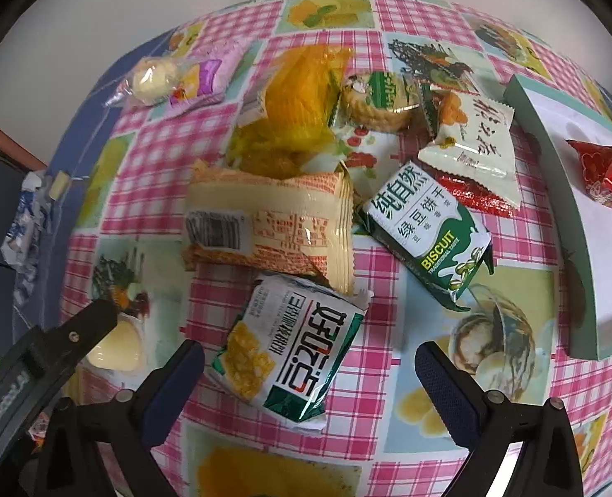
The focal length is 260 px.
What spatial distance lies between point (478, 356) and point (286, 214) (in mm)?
129

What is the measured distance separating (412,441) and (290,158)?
0.618 ft

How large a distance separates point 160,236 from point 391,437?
0.656ft

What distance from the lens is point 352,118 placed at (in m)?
0.153

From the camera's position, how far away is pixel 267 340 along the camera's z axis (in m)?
0.108

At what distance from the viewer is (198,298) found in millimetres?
146

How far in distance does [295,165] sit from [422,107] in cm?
9.3

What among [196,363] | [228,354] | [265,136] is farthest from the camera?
[265,136]

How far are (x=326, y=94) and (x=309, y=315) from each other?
0.437 ft

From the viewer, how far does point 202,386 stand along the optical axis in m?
0.131

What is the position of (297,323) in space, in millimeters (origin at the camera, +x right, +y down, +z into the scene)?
(-4, 33, 108)

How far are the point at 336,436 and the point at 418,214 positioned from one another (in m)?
0.125

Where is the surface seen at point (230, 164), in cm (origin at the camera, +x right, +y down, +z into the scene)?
(-5.4, -6.1, 16.9)

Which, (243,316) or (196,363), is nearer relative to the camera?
(196,363)

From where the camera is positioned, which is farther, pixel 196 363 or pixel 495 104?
pixel 495 104

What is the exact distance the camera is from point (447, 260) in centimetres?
10.4

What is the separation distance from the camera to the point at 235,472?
11.1 cm

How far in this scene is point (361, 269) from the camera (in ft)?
0.444

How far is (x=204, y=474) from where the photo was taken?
0.112 metres

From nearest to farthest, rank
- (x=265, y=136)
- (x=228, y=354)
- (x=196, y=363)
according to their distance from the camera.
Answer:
1. (x=196, y=363)
2. (x=228, y=354)
3. (x=265, y=136)

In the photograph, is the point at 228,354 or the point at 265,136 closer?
the point at 228,354

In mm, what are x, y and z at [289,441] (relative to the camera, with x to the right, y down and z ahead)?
(-10, 109, 114)

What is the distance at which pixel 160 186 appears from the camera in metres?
0.177
